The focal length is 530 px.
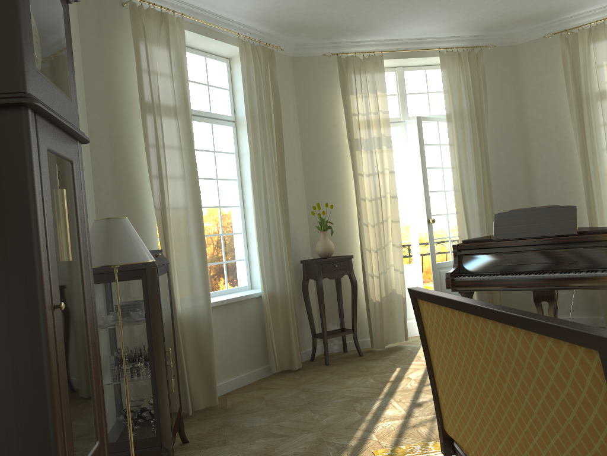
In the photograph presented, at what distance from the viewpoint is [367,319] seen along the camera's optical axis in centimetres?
608

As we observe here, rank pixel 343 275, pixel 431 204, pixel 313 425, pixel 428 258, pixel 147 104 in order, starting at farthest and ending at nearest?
pixel 428 258
pixel 431 204
pixel 343 275
pixel 147 104
pixel 313 425

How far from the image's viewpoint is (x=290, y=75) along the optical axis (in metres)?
6.14

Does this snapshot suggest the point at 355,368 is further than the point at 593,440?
Yes

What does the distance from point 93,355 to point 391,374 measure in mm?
3615

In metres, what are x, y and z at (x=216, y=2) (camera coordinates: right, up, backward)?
(-0.81, 2.08, -4.84)

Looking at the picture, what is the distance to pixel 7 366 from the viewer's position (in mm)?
1421

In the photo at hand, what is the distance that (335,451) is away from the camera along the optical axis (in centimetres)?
333

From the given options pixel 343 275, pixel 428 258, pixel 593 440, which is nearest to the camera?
pixel 593 440

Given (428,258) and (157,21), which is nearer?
(157,21)

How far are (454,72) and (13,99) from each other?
18.7 feet

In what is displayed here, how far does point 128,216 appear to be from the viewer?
425 cm

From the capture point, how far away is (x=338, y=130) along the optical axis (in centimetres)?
623

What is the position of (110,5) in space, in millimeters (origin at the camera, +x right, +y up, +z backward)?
(-1573, 1815, -4287)

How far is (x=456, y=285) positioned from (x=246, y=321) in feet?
6.74

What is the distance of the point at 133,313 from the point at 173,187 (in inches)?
63.0

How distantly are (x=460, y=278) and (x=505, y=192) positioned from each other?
6.88ft

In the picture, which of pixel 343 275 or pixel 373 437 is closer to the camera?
pixel 373 437

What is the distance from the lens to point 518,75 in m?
6.54

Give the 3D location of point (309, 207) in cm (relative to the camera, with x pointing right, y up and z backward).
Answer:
(7, 24, -616)

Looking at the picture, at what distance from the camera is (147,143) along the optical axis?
4.25 meters

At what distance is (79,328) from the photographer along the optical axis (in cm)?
175

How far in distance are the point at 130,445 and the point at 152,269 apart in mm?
986
